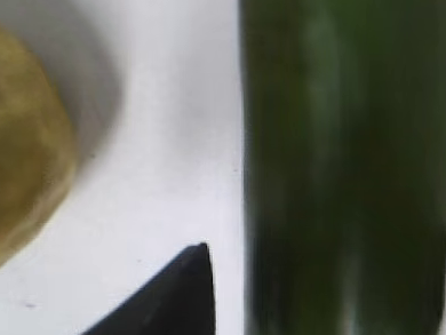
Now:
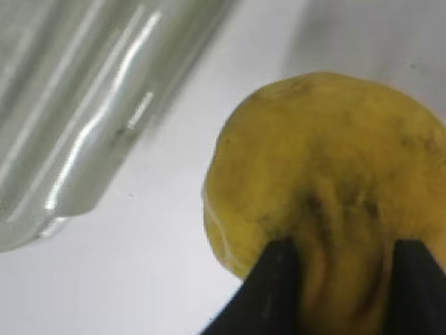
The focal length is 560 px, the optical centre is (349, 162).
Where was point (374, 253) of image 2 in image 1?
moved
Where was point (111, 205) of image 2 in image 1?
out of view
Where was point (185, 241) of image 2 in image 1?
out of view
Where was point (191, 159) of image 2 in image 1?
out of view
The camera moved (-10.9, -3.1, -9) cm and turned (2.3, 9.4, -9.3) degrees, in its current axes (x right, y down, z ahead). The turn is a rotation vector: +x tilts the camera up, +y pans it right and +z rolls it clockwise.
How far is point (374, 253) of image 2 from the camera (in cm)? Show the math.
In image 1: it moved, so can't triangulate
Estimated depth: about 11.8 cm
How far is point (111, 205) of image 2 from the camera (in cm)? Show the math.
In image 1: out of view, so can't triangulate
Estimated depth: about 22.9 cm
